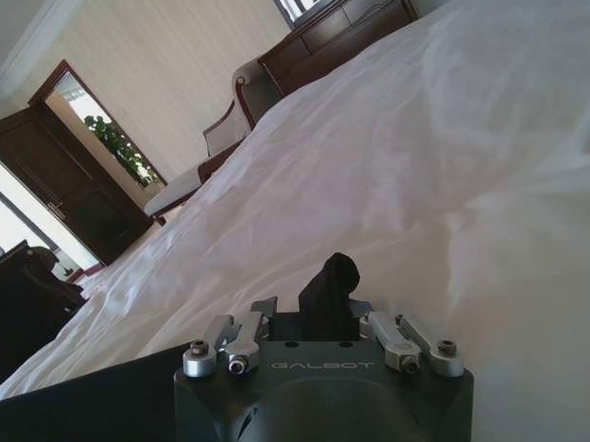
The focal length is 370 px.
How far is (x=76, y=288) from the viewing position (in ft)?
11.33

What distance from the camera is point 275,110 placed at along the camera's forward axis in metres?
1.34

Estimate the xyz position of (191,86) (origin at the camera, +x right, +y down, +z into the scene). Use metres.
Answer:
(-1.054, -1.372, 3.768)

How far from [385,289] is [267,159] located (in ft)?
1.71

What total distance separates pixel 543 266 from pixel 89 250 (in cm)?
500.8

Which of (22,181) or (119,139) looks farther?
(119,139)

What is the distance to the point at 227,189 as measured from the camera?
0.71 meters

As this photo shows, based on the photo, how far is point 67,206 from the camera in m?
4.37

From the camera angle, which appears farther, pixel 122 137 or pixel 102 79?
pixel 122 137

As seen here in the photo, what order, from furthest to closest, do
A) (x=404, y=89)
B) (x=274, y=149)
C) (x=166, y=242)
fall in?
(x=274, y=149), (x=166, y=242), (x=404, y=89)

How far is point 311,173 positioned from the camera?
0.50m

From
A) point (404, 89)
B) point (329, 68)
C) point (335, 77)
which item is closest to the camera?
point (404, 89)

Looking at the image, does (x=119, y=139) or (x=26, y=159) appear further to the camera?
(x=119, y=139)

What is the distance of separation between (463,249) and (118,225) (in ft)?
16.89

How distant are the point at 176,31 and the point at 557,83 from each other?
383.7 centimetres

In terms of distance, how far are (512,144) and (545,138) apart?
0.02m

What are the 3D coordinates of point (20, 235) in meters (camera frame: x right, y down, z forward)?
(-3.314, 0.176, 4.404)

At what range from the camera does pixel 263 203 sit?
51.1 cm

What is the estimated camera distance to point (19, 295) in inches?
114.63

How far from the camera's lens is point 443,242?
0.25 m

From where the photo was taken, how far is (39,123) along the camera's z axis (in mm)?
4390

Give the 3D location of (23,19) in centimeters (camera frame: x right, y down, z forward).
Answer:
(-260.5, -193.8, 353.1)

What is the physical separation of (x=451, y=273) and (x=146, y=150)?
4.63 m
